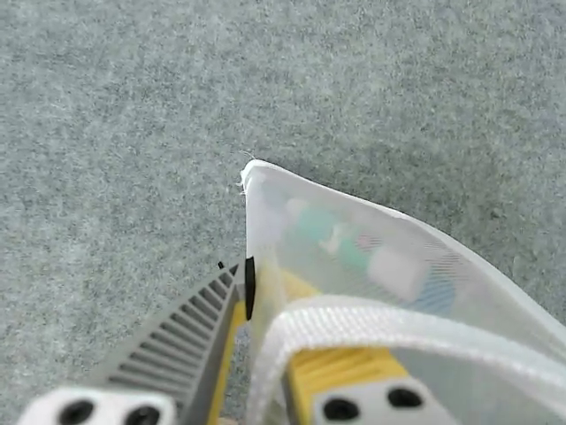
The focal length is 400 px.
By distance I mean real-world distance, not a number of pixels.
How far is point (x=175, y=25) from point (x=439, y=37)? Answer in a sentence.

The distance is about 19.1 cm.

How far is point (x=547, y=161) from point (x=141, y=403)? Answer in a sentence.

The distance is about 34.4 cm.

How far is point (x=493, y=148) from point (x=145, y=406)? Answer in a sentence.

The distance is about 31.0 cm.

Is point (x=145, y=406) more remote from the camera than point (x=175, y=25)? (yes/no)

No

